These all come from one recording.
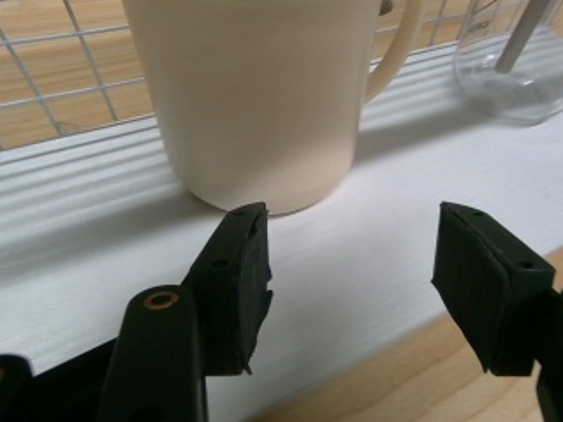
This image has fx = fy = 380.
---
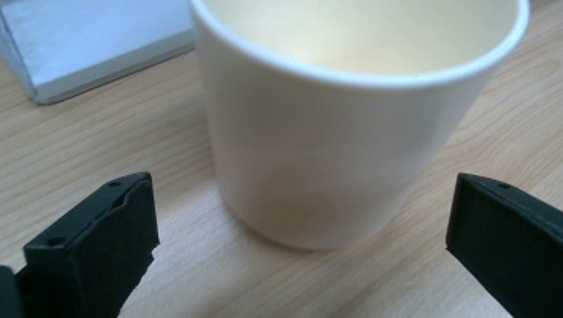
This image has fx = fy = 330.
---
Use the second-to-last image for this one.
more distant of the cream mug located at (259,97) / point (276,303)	Point (276,303)
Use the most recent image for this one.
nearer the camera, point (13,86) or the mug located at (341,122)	The mug located at (341,122)
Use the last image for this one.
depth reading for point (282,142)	3.4 inches
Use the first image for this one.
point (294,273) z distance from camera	5.9 inches
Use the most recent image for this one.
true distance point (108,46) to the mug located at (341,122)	6.2 inches
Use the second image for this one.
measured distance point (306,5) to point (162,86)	3.6 inches
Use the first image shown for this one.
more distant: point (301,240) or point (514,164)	Point (514,164)
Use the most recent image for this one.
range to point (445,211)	6.0 inches
